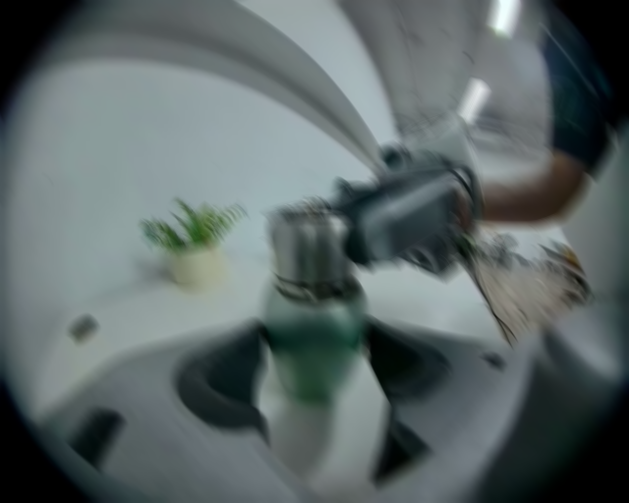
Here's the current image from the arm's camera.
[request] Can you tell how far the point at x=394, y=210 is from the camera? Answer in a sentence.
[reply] It's roughly 5.4 centimetres from the lens.
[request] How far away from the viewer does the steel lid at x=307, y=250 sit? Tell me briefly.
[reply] About 5.9 centimetres.
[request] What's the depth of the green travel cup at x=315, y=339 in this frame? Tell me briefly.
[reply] Maybe 6.5 centimetres.
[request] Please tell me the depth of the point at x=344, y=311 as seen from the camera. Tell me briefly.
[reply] 6.6 centimetres.
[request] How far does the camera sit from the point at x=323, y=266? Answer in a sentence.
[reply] That's 6.1 centimetres.
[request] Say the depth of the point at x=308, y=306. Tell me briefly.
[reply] Close to 6.4 centimetres.
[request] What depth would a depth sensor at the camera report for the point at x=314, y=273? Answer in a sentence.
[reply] The point at x=314, y=273 sits about 6.2 centimetres away.
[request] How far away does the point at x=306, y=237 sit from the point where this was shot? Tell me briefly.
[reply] Roughly 5.8 centimetres from the viewpoint.
